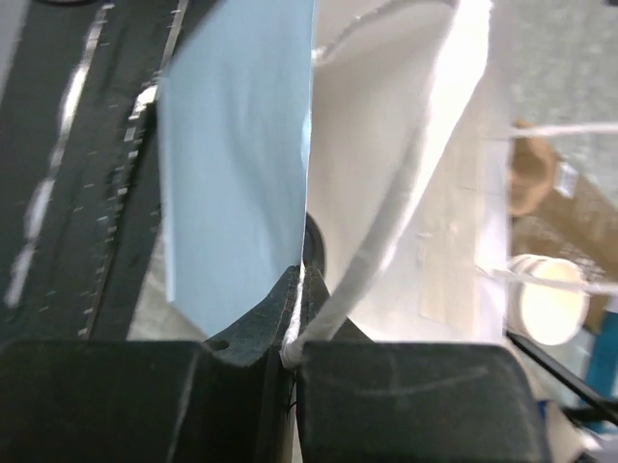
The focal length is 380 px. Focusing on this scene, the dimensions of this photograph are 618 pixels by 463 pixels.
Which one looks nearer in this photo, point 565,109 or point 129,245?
point 129,245

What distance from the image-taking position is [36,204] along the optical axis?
0.348 m

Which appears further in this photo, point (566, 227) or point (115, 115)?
point (566, 227)

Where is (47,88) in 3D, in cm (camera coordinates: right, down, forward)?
(-24.8, -13.0, 34.6)

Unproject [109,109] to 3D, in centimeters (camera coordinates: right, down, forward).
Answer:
(-20.1, -11.7, 36.6)

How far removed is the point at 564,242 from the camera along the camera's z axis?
1.736 feet

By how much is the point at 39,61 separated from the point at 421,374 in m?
0.439

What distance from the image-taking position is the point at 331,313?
0.097 meters

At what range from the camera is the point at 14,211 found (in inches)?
13.47

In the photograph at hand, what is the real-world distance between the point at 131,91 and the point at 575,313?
50.7 cm

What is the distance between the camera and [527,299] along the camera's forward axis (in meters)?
0.372

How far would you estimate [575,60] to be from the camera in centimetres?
56.8

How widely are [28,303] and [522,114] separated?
64.0 centimetres

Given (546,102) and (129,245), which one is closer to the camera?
(129,245)

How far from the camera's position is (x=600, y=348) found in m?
0.603

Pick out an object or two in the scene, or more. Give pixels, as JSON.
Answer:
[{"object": "white rope handle", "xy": [386, 242]}]

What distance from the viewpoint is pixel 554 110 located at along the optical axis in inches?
22.03
